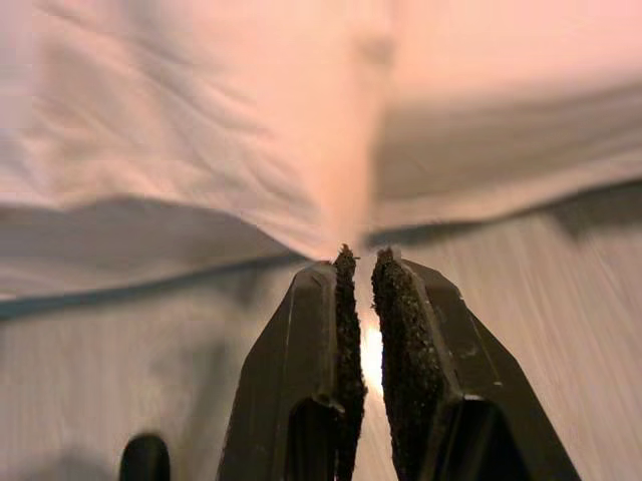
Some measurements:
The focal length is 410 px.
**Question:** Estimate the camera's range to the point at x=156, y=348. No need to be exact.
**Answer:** The depth is 63 cm.

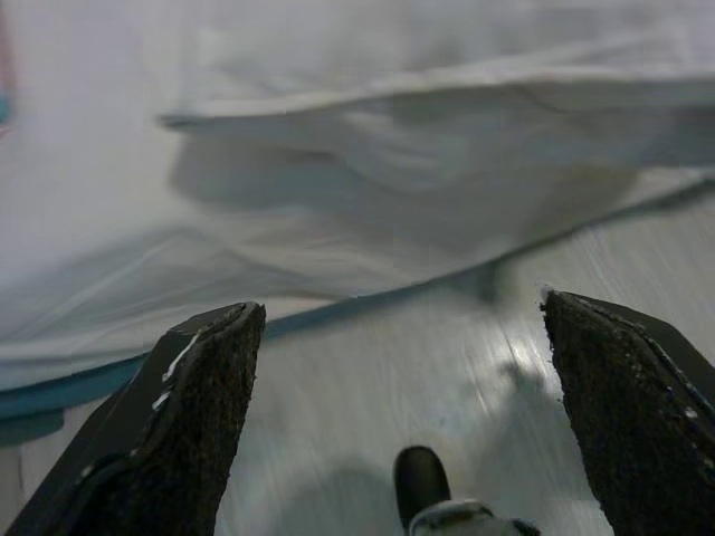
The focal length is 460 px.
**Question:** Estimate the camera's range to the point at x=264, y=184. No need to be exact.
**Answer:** The depth is 24 cm.

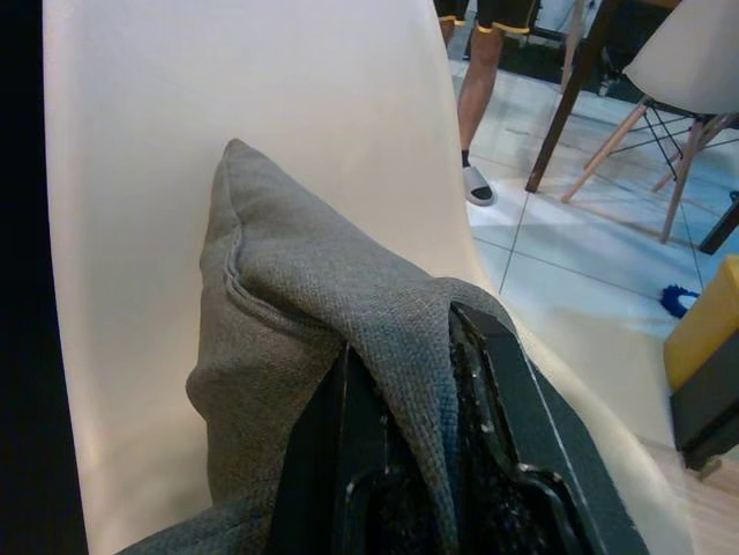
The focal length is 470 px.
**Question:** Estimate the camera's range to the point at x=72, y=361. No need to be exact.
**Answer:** The depth is 30 cm.

